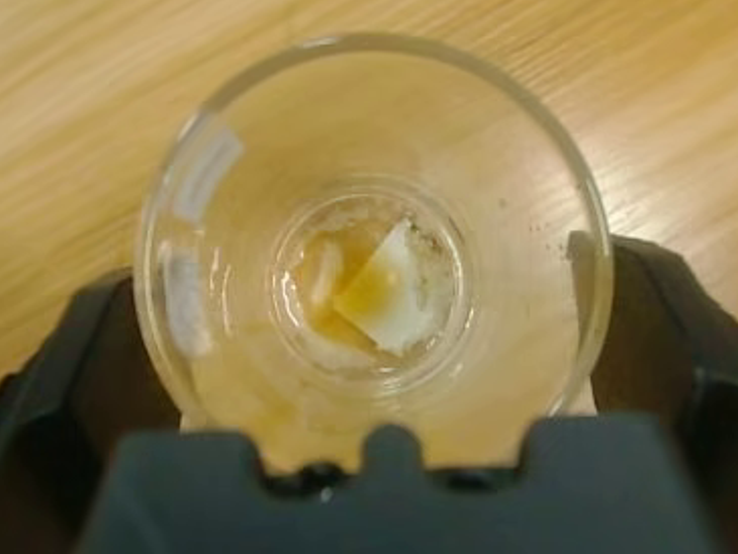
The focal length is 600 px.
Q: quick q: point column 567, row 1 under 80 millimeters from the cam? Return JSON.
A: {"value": false}
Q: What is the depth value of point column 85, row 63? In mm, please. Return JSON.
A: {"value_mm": 168}
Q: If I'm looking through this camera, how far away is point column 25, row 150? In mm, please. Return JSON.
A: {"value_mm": 166}
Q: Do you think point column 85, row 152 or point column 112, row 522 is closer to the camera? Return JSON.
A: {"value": "point column 112, row 522"}
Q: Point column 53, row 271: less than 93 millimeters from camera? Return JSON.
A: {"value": false}
